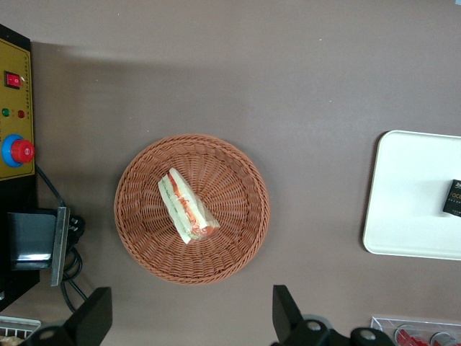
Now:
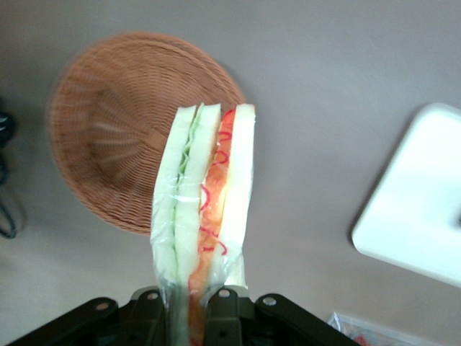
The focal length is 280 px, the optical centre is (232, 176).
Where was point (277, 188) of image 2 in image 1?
[293, 220]
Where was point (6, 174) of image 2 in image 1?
[81, 264]
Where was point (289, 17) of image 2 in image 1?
[267, 98]
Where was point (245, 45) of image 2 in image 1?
[241, 123]
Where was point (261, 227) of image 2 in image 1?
[289, 255]
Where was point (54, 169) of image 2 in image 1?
[116, 250]
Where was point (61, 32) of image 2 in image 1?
[110, 148]
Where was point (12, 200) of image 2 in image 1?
[86, 284]
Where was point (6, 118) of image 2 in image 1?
[77, 221]
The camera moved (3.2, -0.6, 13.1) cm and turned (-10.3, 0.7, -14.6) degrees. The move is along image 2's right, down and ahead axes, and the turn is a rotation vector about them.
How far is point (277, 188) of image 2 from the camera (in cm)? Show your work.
In image 1: (293, 220)
Lens distortion: small
With the camera's turn undone = (293, 220) rotated by (10.3, -0.7, 14.6) degrees = (282, 183)
Parallax in x = 282 - 277 = 5 px, too small to triangulate
Depth ~ 47.8 cm
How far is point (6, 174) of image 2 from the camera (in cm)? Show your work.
In image 1: (81, 264)
Lens distortion: small
With the camera's turn undone = (81, 264) rotated by (10.3, -0.7, 14.6) degrees = (70, 172)
Parallax in x = 70 - 6 = 64 px
Pixels from centre = 70 - 232 = -162 px
Depth = (focal length * move right - pixels from centre * move ahead) / parallax = (280 * 3.2 - (-162) * 13.1) / 64 = (896 - (-2122.2)) / 64 = 3018.2 / 64 = 47.2 cm
